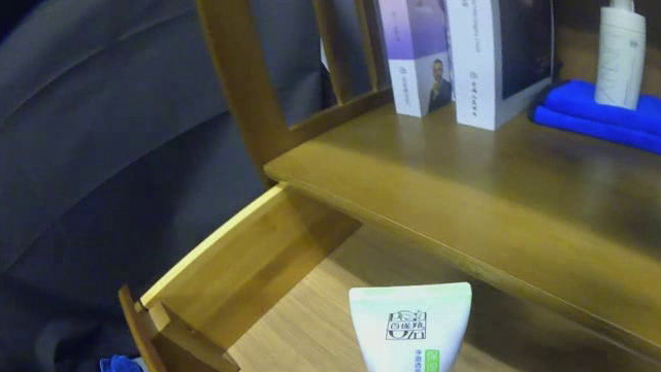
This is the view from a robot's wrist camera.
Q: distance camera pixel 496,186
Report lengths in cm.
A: 18.3
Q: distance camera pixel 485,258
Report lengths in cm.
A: 13.8
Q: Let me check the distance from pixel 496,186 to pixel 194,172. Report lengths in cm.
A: 76.9
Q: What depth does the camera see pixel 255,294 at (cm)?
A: 28.5
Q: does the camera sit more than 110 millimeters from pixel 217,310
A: Yep.
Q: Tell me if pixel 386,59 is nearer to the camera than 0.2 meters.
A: Nope.
